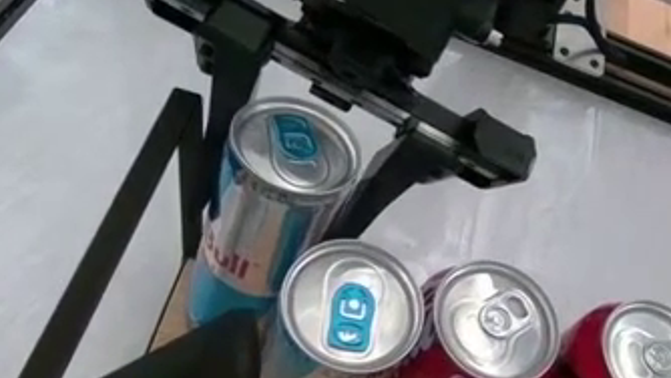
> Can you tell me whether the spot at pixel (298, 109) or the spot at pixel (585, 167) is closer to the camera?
spot at pixel (298, 109)
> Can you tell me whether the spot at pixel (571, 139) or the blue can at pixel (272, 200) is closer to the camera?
blue can at pixel (272, 200)
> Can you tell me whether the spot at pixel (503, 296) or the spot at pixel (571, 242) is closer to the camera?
spot at pixel (503, 296)
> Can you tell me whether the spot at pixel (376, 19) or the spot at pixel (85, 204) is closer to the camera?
spot at pixel (376, 19)
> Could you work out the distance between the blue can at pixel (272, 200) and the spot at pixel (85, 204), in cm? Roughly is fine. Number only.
24
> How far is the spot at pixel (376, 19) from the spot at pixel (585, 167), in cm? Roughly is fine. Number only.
37
